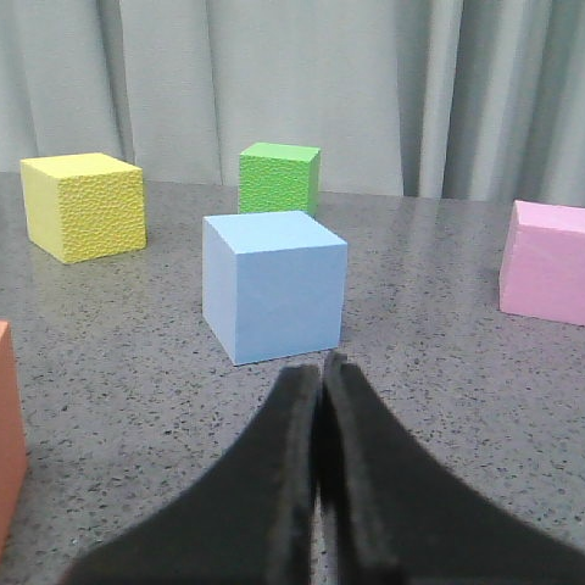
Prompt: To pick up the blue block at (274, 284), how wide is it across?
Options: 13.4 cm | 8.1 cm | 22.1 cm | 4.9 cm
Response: 8.1 cm

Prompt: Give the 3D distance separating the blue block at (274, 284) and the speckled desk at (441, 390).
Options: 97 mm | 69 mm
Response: 97 mm

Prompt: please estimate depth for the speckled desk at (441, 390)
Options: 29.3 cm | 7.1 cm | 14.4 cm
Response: 29.3 cm

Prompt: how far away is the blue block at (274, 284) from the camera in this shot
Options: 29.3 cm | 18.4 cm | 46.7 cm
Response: 29.3 cm

